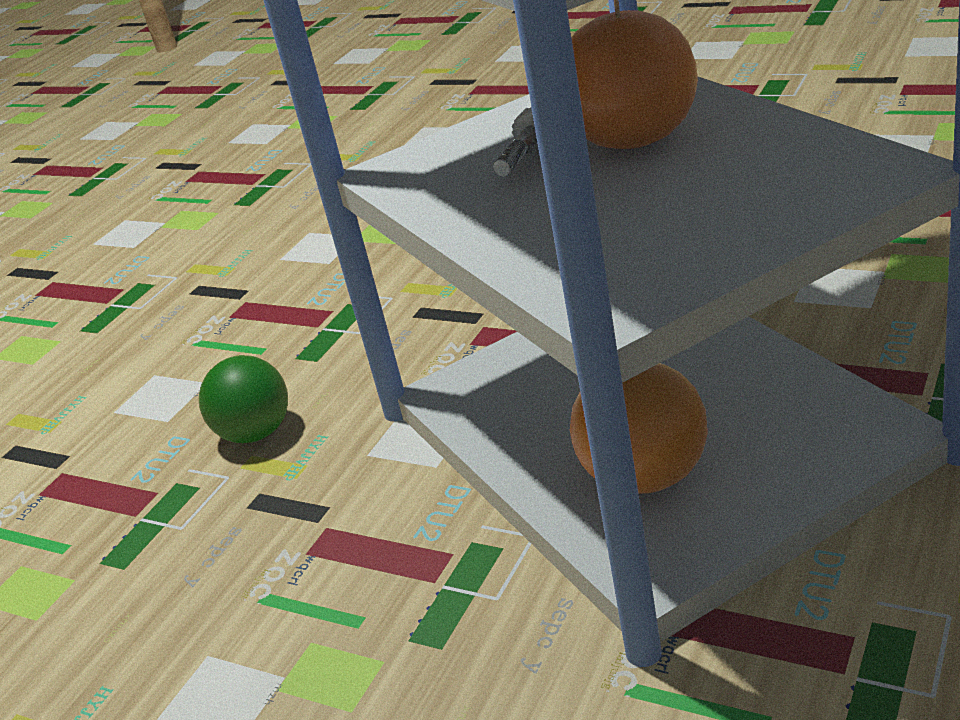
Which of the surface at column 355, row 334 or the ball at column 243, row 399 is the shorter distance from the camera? ball at column 243, row 399
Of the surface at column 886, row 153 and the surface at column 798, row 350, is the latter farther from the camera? Yes.
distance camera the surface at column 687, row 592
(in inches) 22.1
